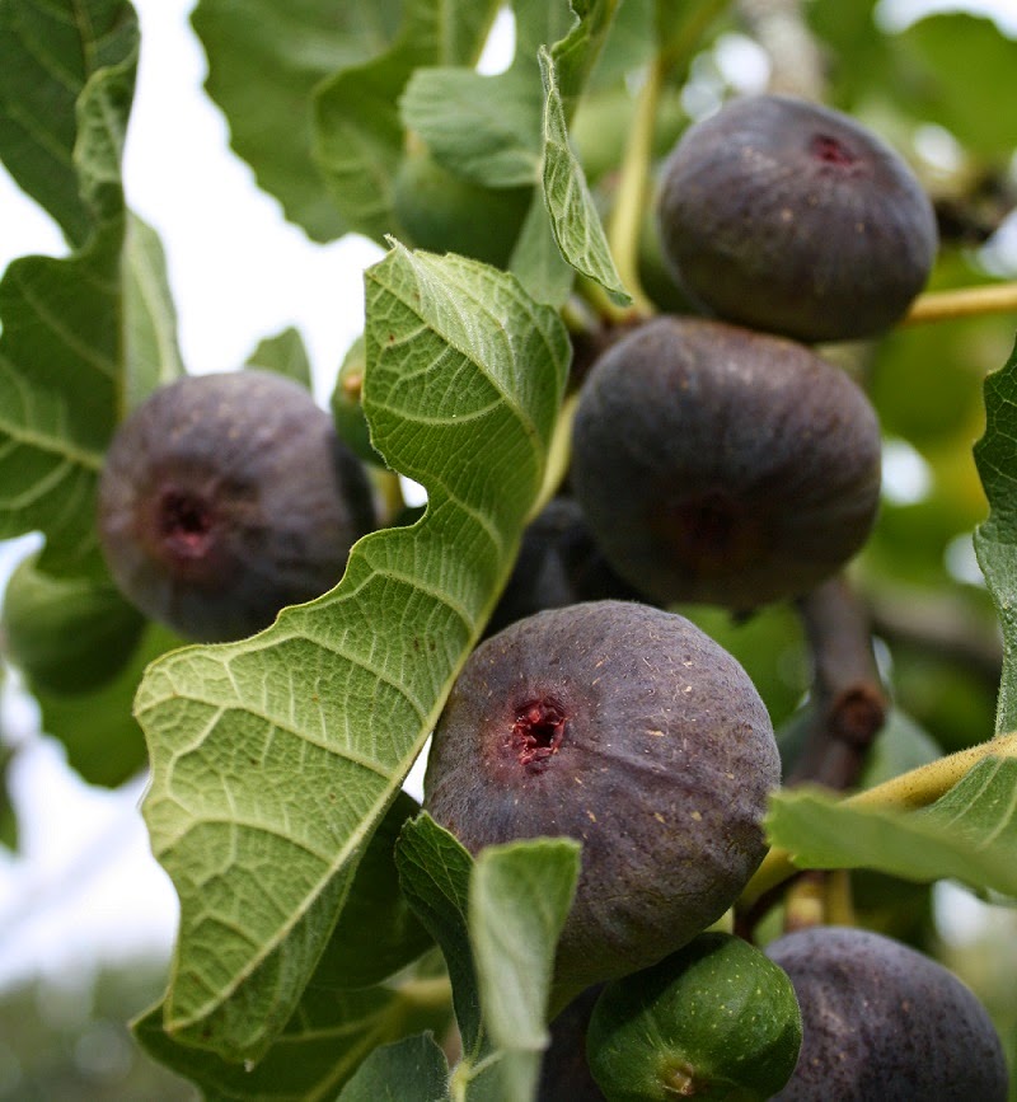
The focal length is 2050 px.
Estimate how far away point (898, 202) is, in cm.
35.3
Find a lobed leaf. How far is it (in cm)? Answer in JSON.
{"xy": [346, 652], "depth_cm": 28.6}
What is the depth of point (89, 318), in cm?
38.6
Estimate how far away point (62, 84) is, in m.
0.372
